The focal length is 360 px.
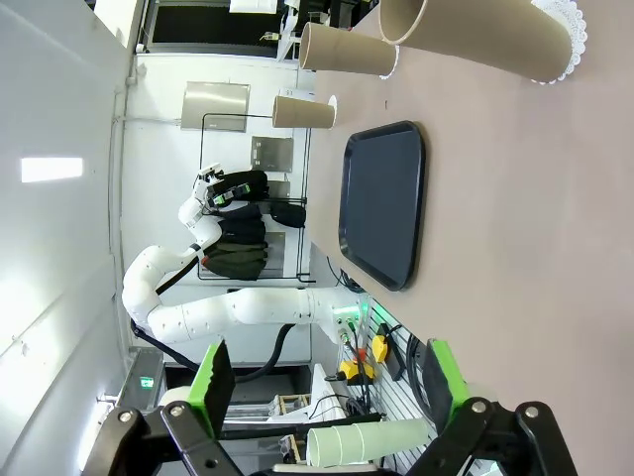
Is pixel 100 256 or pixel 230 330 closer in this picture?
pixel 100 256

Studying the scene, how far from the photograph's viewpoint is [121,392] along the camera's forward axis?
3617 millimetres

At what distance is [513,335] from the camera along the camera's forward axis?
0.318 m

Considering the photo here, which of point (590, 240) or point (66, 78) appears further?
point (66, 78)

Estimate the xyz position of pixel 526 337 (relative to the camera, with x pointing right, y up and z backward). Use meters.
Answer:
(0.200, -0.084, -0.300)

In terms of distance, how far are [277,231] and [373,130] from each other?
3.953 metres

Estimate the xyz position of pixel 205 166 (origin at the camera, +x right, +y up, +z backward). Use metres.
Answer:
(-1.380, 1.033, -4.165)

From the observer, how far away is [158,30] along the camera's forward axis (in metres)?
3.680

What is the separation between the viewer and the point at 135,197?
4070 millimetres

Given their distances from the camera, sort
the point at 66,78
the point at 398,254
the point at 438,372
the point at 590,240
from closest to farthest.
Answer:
the point at 438,372 → the point at 590,240 → the point at 398,254 → the point at 66,78

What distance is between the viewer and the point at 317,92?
1.092 metres

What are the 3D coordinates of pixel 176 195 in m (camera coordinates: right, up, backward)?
(-1.752, 0.679, -4.179)

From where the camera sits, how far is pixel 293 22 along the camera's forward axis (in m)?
2.646

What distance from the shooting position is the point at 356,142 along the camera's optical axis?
0.749m

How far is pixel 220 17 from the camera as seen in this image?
12.549ft

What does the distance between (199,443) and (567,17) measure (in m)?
0.389

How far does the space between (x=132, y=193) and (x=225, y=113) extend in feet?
5.027

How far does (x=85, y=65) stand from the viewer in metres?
2.579

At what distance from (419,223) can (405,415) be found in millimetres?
543

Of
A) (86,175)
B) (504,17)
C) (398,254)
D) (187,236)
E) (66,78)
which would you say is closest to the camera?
(504,17)

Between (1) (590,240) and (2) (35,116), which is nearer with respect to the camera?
(1) (590,240)

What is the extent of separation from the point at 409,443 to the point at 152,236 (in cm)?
426.1

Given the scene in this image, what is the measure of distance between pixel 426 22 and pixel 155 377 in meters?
4.936
